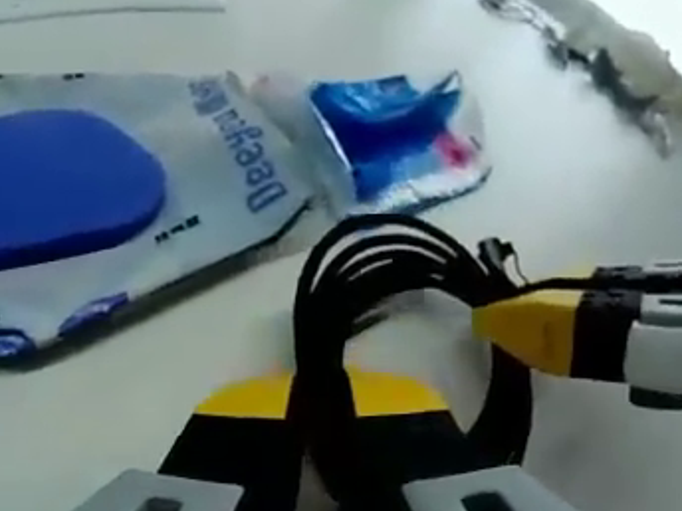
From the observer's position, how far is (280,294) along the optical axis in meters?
0.16

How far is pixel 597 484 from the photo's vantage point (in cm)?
15.4

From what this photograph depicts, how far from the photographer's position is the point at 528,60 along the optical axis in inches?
22.15

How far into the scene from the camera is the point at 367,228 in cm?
17.3

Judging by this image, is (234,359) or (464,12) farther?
(464,12)

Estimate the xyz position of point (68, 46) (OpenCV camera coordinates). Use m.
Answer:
(-0.163, -0.120, 0.189)

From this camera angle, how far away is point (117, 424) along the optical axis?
10.5 cm

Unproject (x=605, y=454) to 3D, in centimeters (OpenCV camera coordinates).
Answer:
(13.4, 10.6, 16.6)

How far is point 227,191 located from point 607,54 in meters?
0.94

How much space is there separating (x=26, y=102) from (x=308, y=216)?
0.14 meters

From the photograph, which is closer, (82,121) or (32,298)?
(32,298)

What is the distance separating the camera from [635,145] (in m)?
0.56

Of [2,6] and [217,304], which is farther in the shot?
[2,6]

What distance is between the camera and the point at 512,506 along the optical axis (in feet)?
0.19

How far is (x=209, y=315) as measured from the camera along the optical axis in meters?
0.14

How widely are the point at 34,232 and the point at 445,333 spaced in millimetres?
164

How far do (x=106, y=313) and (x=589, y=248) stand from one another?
302 mm

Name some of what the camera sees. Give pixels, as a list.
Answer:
- coiled black cable [395,280]
